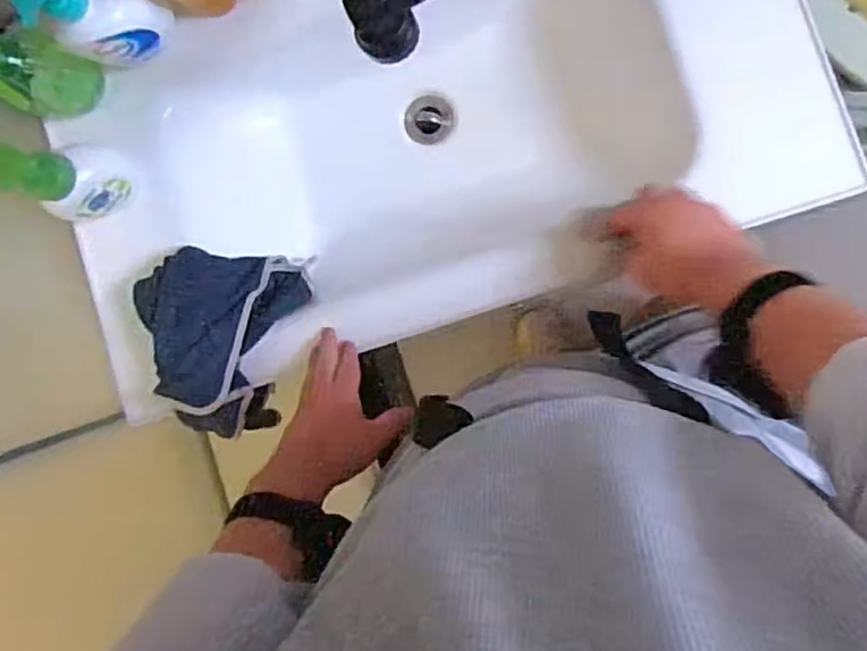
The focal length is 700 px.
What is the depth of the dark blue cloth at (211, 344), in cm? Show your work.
Edge pixels: (222, 256), (222, 438)
Actual size ≈ 19.6 cm
Size in the image = 438 − 256 = 182 px
Depth = focal length × actual size / size in the image = 700 × 19.6 / 182 = 75.4 cm
